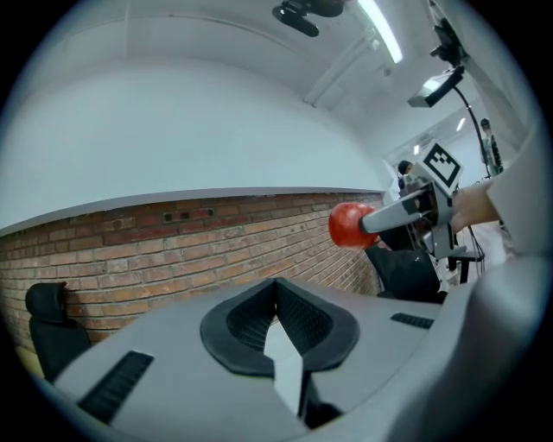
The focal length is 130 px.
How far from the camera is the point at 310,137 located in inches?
39.73

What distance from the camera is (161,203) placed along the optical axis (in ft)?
1.530

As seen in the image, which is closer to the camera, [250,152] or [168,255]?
[168,255]

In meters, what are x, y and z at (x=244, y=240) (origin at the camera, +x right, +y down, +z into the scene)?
(-0.152, 0.106, 0.629)

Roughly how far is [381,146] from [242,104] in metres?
3.264

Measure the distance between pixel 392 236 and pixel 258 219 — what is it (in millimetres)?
600

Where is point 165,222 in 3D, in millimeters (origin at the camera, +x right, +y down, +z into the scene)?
(-472, 14, 462)

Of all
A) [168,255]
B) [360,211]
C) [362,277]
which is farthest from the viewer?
[362,277]

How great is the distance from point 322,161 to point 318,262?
78.4 centimetres

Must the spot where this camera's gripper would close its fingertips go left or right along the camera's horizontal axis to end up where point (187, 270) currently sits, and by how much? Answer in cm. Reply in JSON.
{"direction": "left", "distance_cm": 37.5}

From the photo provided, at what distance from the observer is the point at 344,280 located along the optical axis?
914 millimetres

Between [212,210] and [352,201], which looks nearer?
[212,210]

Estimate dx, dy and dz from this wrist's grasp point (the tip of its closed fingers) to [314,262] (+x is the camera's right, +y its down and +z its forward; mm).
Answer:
(249, 235, 702)

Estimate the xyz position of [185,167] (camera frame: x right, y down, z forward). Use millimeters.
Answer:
(-353, -200, 431)

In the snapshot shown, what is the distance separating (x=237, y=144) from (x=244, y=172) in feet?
0.549

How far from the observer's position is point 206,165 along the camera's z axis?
0.482 m

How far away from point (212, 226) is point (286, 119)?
98.5cm

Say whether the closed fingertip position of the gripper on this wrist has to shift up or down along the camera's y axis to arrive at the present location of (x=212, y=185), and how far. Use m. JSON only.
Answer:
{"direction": "up", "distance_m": 0.187}

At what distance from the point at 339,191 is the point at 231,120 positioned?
1011 millimetres

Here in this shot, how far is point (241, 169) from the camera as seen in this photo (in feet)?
1.843

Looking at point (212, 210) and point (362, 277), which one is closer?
point (212, 210)

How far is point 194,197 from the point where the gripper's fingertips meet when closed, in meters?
0.543

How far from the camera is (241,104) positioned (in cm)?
70.0

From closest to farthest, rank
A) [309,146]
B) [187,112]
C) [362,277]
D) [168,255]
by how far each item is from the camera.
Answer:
[168,255]
[187,112]
[309,146]
[362,277]

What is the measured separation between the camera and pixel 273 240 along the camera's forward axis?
2.323 feet

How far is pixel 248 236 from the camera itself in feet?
2.112

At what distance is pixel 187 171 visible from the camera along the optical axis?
17.12 inches
